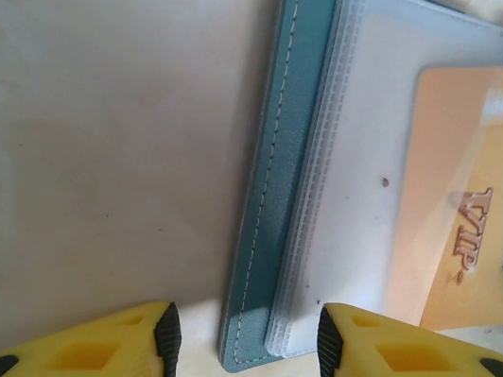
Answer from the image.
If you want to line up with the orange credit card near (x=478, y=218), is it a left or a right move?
Confirmed: right.
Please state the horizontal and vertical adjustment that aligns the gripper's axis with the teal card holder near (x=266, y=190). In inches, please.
You'd move 0.2 in to the right and 1.3 in up.
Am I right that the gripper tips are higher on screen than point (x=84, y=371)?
Yes.
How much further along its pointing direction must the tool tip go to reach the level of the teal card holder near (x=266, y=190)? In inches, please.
0.3 in along the approach axis.
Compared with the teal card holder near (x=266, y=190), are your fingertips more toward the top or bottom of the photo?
The fingertips are closer to the bottom edge than the teal card holder near (x=266, y=190).
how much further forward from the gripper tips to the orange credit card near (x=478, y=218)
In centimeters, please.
Roughly 2.8 cm ahead of the tips.
